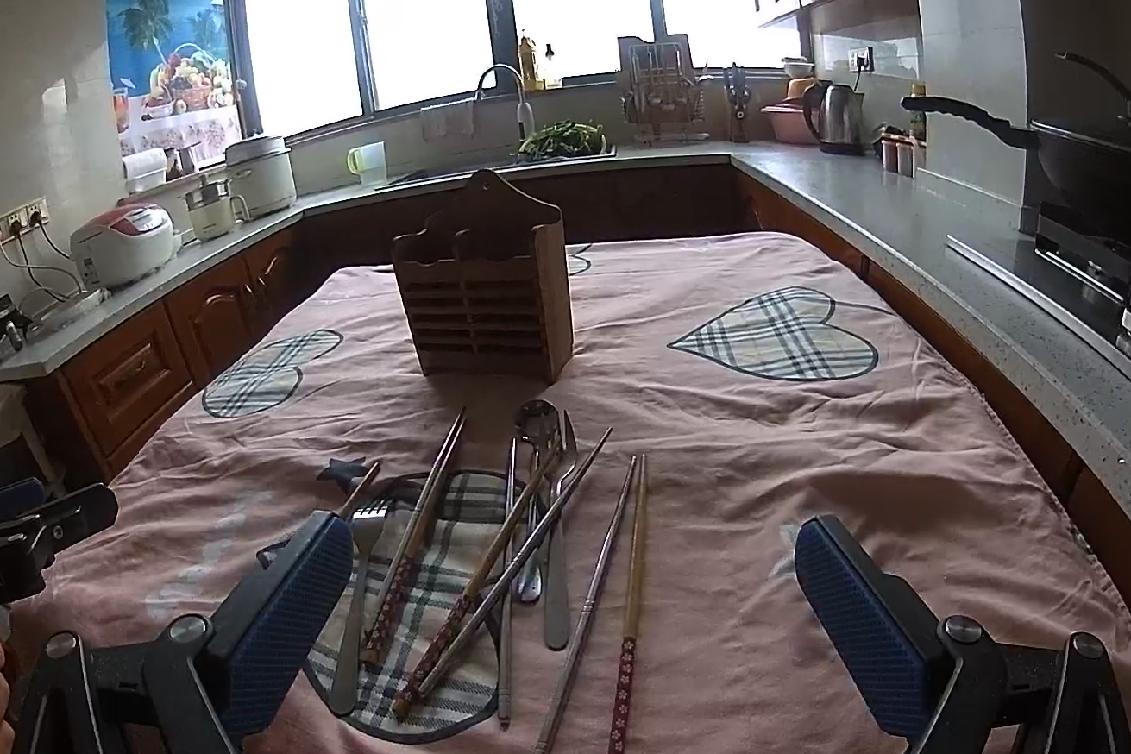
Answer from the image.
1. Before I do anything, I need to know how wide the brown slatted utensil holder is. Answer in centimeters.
15.8
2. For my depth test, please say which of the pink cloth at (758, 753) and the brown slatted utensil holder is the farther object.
brown slatted utensil holder
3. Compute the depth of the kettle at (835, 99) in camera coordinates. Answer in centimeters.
133.8
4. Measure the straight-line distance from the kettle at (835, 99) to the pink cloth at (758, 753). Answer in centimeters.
168.7
